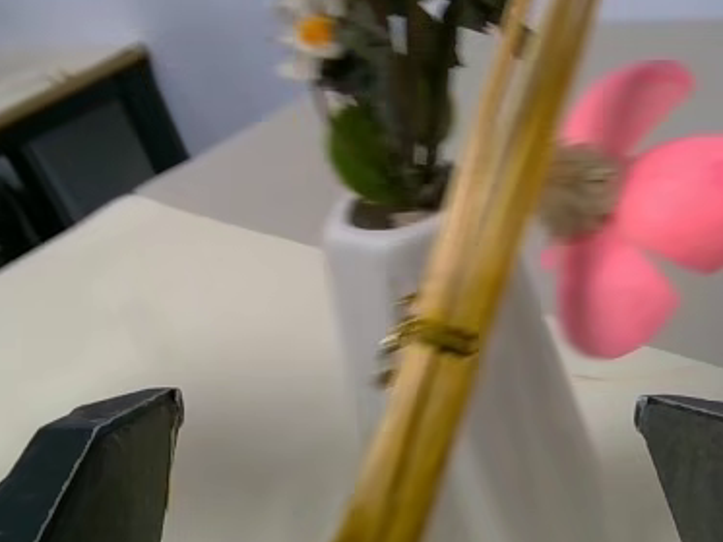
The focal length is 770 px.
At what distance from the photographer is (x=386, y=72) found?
175 mm

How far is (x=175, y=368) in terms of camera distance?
1.424 feet

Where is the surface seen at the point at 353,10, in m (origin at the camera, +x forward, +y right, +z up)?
(0.164, -0.002, 0.054)

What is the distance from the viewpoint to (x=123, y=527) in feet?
0.254

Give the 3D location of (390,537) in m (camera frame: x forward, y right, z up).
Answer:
(0.086, 0.003, -0.031)

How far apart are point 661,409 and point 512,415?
10.1 cm

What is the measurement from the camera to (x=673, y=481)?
0.308 feet

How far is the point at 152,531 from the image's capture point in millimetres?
88

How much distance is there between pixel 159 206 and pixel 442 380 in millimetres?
626

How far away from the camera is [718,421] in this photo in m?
0.084

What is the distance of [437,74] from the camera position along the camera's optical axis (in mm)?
184

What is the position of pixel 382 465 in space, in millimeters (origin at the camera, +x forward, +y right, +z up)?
(89, 3, -23)

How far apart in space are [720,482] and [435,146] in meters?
0.120

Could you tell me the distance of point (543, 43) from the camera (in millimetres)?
107

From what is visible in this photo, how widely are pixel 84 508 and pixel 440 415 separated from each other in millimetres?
42

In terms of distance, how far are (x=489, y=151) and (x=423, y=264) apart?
0.081 m

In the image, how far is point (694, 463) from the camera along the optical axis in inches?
3.51
